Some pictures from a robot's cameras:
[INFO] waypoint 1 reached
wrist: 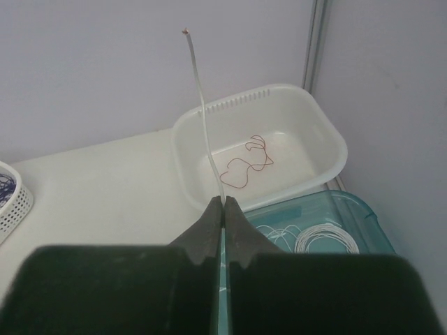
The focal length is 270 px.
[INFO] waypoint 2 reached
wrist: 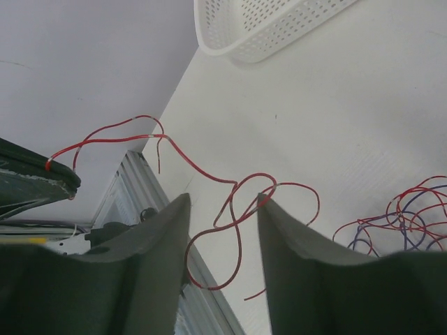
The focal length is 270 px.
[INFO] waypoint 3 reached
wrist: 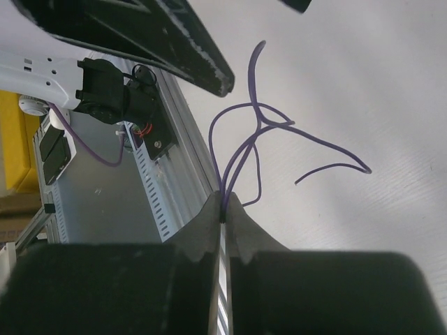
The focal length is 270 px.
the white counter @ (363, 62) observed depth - 311 mm.
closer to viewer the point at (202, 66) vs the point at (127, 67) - The point at (202, 66).
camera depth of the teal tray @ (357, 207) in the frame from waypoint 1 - 561 mm.
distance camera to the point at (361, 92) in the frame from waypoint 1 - 573 mm.
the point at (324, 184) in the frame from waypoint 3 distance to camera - 325 mm.
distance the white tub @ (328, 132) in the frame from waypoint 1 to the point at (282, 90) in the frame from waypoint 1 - 165 mm.
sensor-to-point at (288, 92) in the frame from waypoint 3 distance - 364 mm.
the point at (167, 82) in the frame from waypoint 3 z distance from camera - 517 mm.
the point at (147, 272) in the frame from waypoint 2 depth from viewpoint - 70 mm.
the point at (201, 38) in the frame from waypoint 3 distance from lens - 90 mm.
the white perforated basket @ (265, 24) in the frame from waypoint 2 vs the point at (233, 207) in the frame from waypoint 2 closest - The white perforated basket @ (265, 24) in the frame from waypoint 2.
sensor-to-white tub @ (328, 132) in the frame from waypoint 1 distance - 645 mm.
